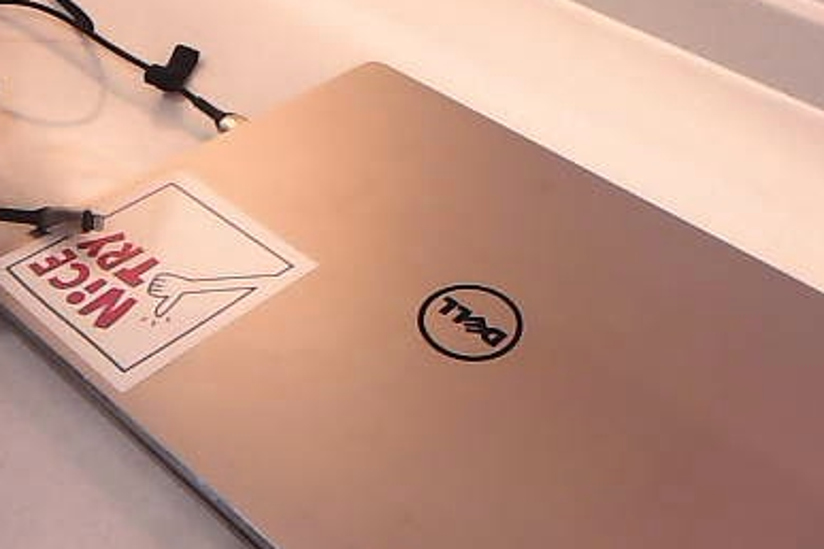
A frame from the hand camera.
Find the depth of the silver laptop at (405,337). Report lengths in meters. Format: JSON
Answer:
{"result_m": 0.363}
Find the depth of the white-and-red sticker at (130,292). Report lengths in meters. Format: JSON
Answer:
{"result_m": 0.369}
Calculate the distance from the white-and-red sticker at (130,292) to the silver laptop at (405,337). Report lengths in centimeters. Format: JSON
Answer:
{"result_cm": 10.6}
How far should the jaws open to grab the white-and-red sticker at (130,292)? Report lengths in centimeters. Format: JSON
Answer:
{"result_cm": 8.9}
